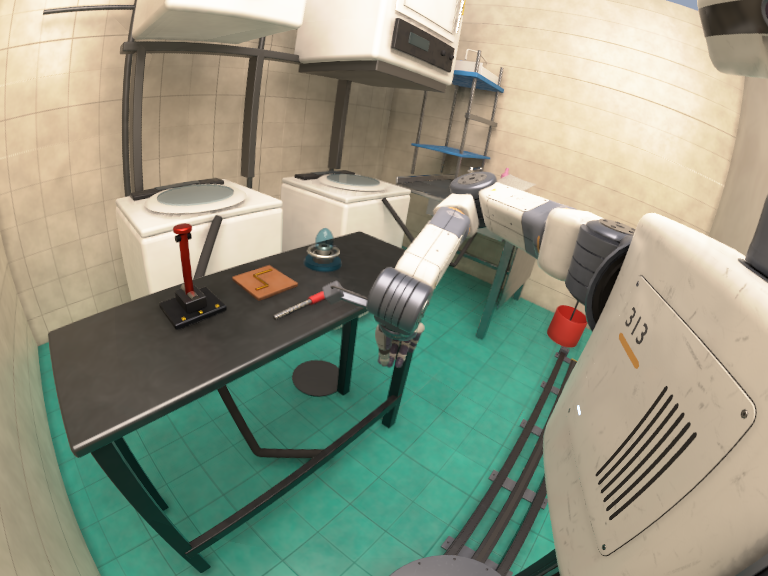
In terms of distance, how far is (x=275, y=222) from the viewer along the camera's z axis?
1.500 m

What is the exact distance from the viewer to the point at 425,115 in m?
3.037

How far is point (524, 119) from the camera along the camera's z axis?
2.486 meters

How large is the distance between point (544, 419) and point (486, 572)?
112.2cm

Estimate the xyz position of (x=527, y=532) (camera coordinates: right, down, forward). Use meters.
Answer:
(0.579, 0.986, 1.055)

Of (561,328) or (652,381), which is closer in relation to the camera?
(652,381)

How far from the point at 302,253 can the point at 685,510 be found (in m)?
1.116

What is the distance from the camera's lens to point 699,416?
12.3cm

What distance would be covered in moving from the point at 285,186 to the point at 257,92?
61.7 cm

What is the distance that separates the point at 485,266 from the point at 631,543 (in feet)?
10.324

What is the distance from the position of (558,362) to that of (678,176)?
173.0cm

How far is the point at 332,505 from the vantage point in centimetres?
114.9

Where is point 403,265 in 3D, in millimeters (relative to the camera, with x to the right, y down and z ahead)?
(27, -31, 475)

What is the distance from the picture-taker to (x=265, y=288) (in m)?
0.859

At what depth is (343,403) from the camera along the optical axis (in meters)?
1.651

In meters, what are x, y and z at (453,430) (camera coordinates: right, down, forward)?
(0.345, 0.707, 1.582)

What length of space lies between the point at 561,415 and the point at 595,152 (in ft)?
8.869

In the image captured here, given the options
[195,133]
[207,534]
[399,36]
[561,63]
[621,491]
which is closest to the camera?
[621,491]

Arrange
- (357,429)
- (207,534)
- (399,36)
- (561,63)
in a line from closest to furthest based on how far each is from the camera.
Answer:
(207,534), (357,429), (399,36), (561,63)

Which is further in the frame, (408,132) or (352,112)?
(408,132)

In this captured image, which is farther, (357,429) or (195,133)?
(195,133)

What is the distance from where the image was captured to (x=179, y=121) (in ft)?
5.700

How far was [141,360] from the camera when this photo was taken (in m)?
0.560
